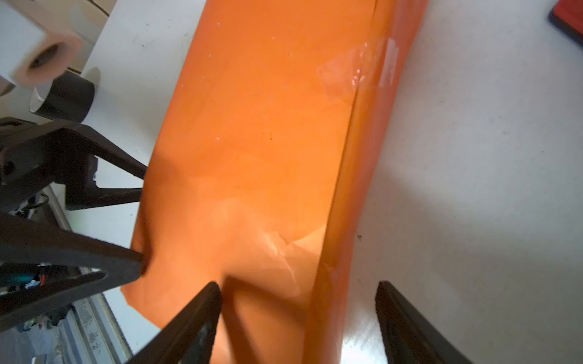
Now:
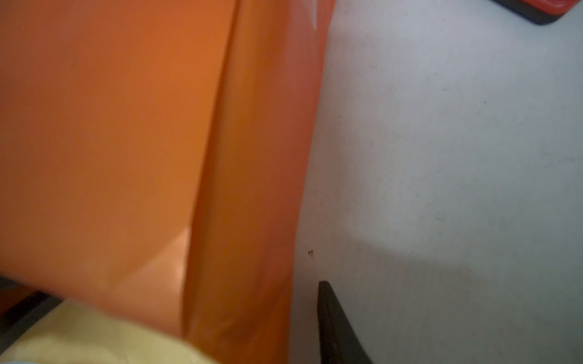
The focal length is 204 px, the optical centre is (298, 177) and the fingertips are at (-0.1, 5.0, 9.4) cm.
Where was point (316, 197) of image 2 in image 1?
[371, 199]
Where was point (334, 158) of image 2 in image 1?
[391, 172]
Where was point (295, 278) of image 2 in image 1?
[352, 256]
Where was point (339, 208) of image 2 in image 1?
[387, 211]
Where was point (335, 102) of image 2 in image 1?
[401, 127]
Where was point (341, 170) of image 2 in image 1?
[395, 183]
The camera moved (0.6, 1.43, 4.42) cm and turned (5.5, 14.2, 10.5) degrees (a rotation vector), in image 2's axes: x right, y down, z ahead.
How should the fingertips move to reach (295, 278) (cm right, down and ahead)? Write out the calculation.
Match in image 1: (352, 256)
Lens distortion: small, but non-square pixels can throw off triangulation
Depth ~ 10.3 cm
Right of the camera ~ -0.2 cm
Down from the camera ~ 4.8 cm
Offset = (right, down, depth) - fingertips = (-0.2, 4.8, 10.3) - (-0.1, 5.0, 9.4) = (-0.1, -0.2, 0.9) cm
Is that point where the fingertips would close? maybe
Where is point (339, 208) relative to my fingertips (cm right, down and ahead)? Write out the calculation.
Match in image 1: (387, 211)
Lens distortion: small, but non-square pixels can throw off triangulation
Depth ~ 10.7 cm
Right of the camera = (x - centre x) * depth / focal length = (339 - 298) * 10.7 / 204 = 2.2 cm
Down from the camera = (y - centre y) * depth / focal length = (208 - 177) * 10.7 / 204 = 1.6 cm
Offset = (right, down, depth) - fingertips = (2.2, 1.6, 10.7) - (-0.1, 5.0, 9.4) = (2.3, -3.4, 1.3) cm
Is that point where the fingertips would close? no
